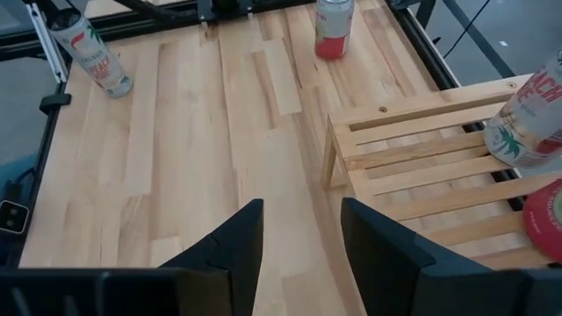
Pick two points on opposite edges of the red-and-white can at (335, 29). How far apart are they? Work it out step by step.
Actual size ≈ 6.1 cm
Endpoints: (315, 29), (349, 29)
Size in the image = 349 − 315 = 34 px
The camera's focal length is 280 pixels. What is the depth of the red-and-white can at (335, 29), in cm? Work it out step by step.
Depth = focal length × actual size / size in the image = 280 × 6.1 / 34 = 50.2 cm
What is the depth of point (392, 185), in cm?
25.1
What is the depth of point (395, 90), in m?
0.513
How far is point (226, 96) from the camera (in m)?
0.538
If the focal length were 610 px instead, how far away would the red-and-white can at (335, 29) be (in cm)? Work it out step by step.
Depth = focal length × actual size / size in the image = 610 × 6.1 / 34 = 109.4 cm
